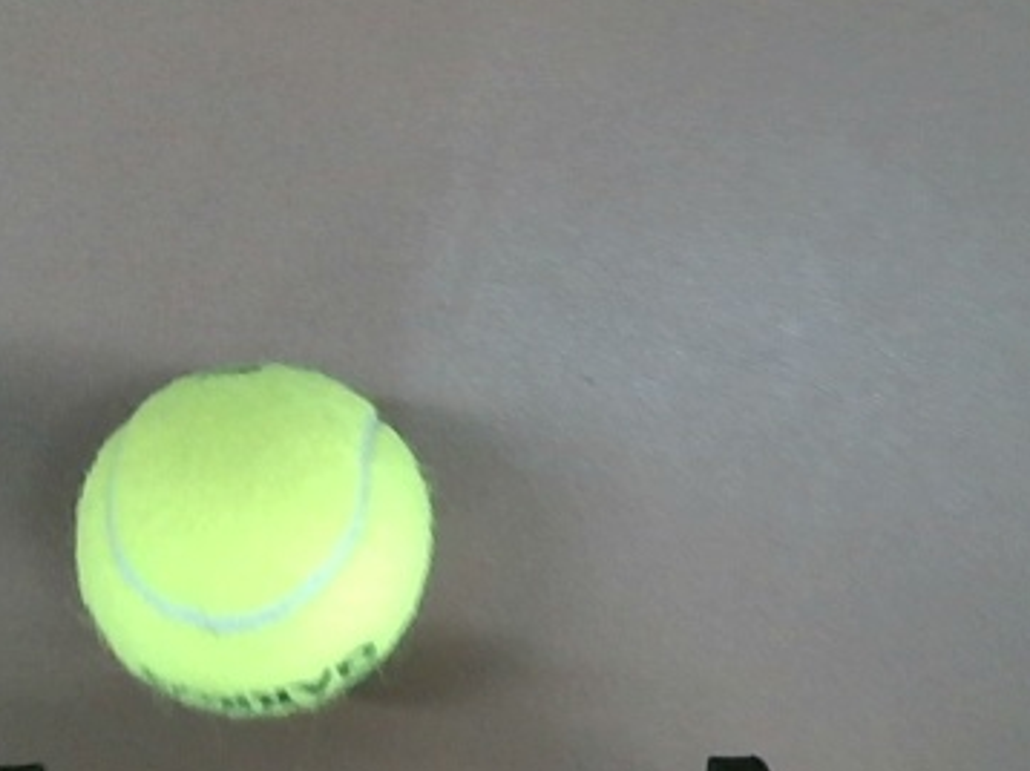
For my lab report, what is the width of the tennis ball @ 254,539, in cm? 6.4
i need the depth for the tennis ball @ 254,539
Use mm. 187
